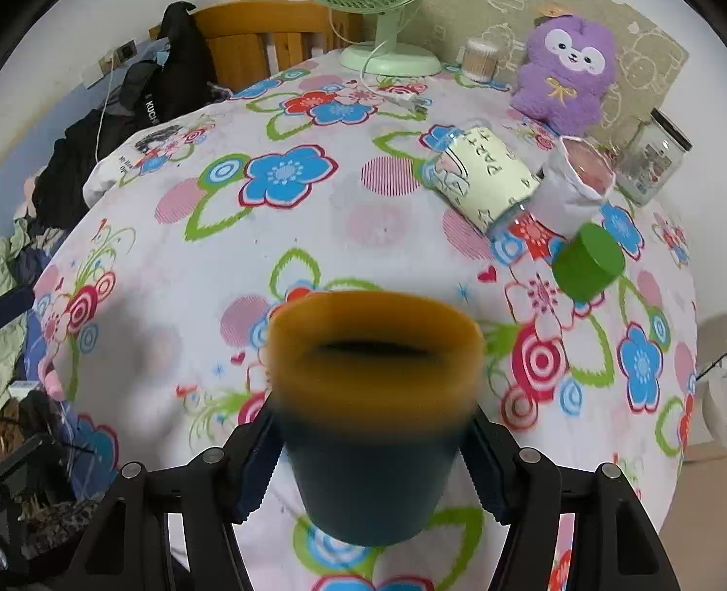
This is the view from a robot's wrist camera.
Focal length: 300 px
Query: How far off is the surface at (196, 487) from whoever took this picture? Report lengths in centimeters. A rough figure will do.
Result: roughly 6 centimeters
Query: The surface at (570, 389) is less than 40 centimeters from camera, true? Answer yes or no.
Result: yes
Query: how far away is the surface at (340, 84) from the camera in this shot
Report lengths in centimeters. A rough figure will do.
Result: roughly 34 centimeters
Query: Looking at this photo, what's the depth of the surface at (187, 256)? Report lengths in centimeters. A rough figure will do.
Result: roughly 21 centimeters
